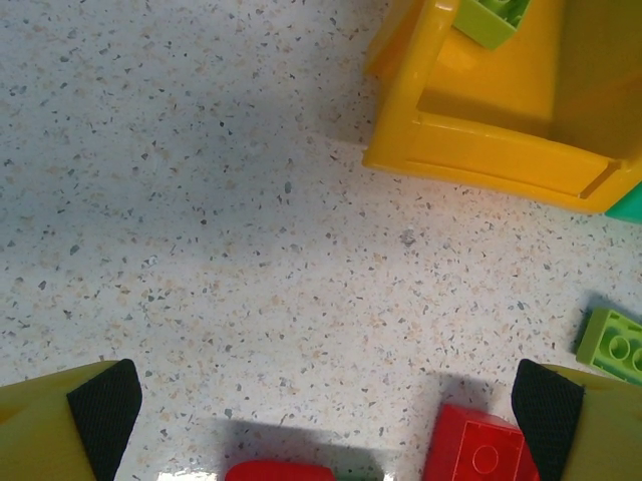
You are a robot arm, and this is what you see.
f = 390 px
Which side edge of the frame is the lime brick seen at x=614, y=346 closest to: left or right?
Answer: Right.
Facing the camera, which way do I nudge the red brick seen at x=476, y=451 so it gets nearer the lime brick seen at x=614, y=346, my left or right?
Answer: Left.
